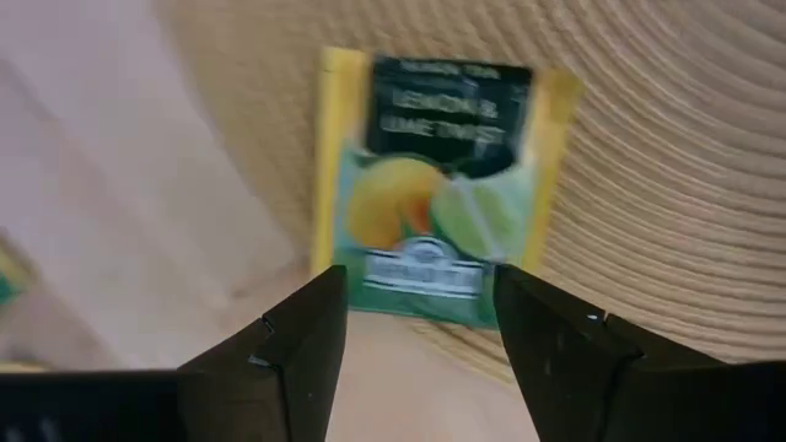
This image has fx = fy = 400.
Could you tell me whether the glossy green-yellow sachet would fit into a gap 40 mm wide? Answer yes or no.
no

